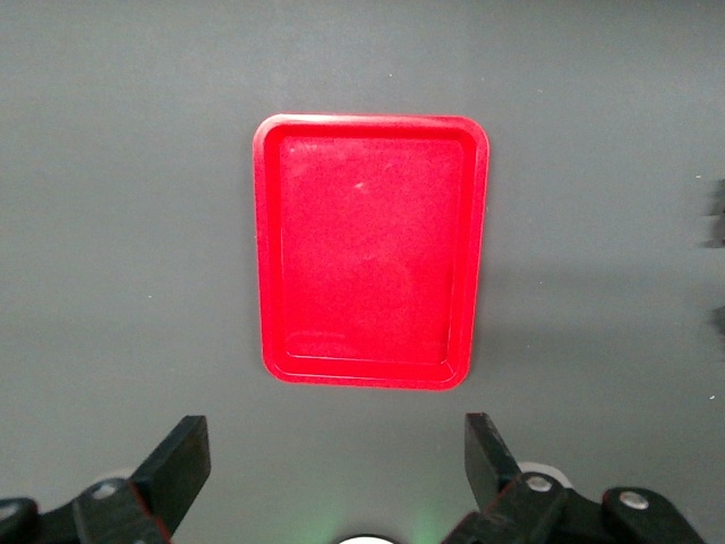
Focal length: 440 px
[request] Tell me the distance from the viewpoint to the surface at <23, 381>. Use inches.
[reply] Estimated at 25.2 in.
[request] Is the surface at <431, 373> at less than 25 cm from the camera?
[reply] nope
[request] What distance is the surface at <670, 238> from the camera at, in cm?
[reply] It's about 52.0 cm away.
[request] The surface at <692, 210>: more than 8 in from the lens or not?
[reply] yep
